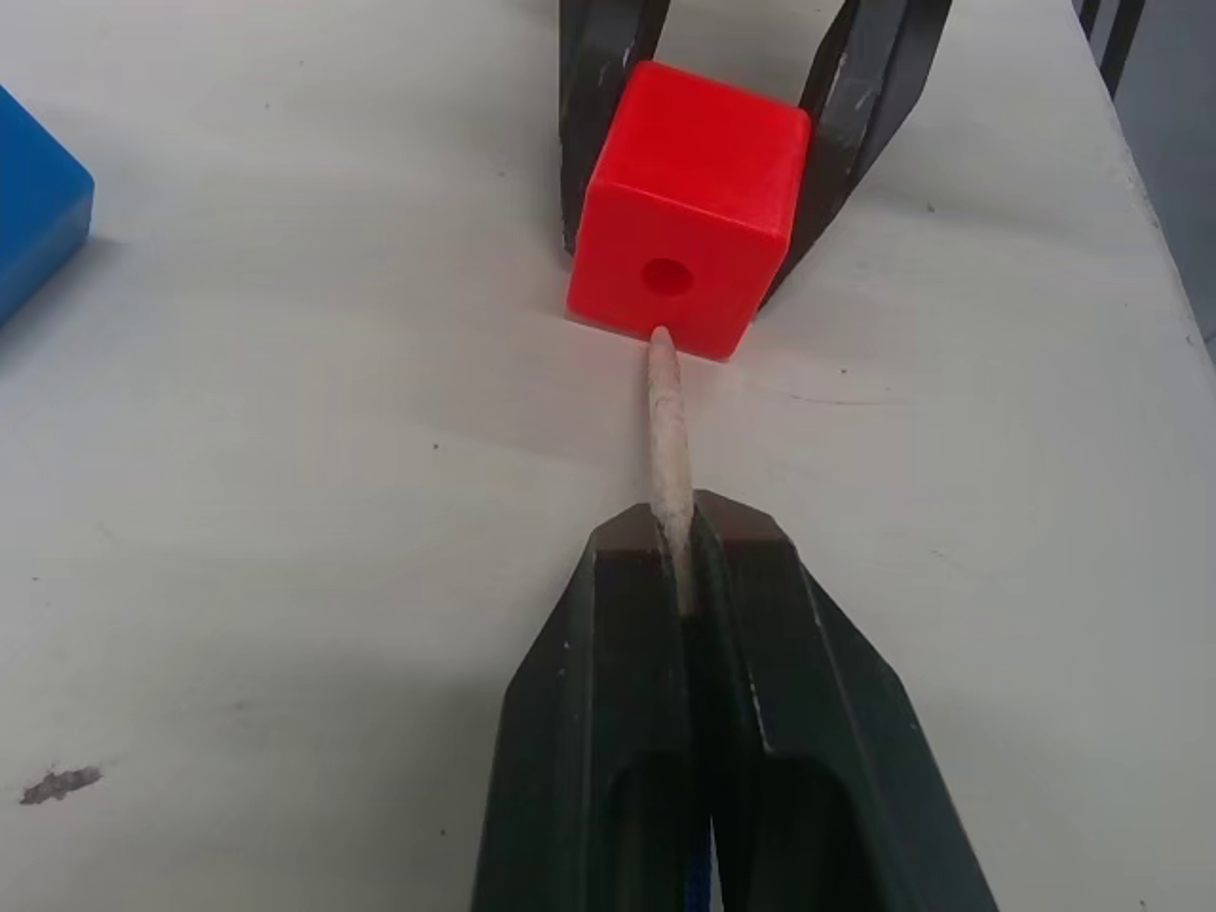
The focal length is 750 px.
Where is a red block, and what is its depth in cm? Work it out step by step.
Position in the image: (686, 227)
Edge pixels: (653, 329), (729, 86)
Size in pixels = sqrt((729 - 653)^2 + (329 - 86)^2) = 255 px
Real size: about 3.8 cm
Depth = focal length * real size / size in pixels = 750 * 3.8 / 255 = 11.2 cm
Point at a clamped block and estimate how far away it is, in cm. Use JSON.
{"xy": [753, 717], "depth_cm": 6.0}
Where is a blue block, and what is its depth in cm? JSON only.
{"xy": [44, 181], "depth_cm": 10.1}
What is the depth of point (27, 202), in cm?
10.0
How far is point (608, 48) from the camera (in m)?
0.118
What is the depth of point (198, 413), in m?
0.111
